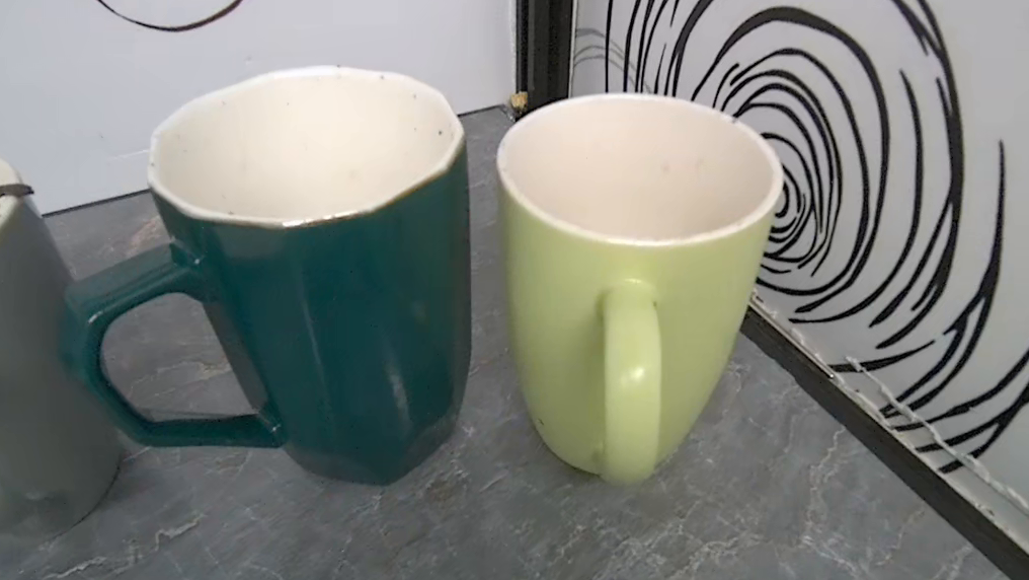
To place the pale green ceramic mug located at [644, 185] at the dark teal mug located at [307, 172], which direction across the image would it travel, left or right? Left.
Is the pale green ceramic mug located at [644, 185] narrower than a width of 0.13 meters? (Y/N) Y.
